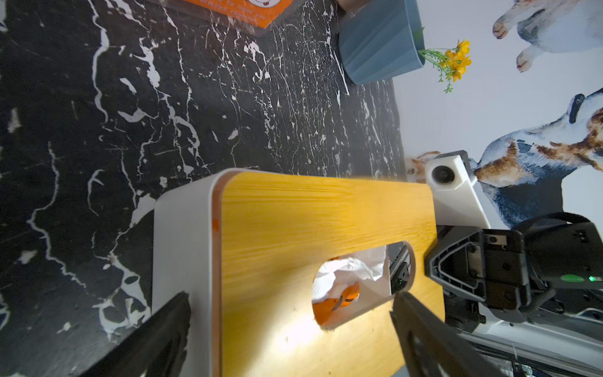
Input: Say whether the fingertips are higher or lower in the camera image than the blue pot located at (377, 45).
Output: lower
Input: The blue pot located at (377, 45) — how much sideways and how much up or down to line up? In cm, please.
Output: right 13.6, up 12.3
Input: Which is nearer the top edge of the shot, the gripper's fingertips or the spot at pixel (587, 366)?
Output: the gripper's fingertips
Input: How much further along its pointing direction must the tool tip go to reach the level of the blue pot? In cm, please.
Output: 34.1
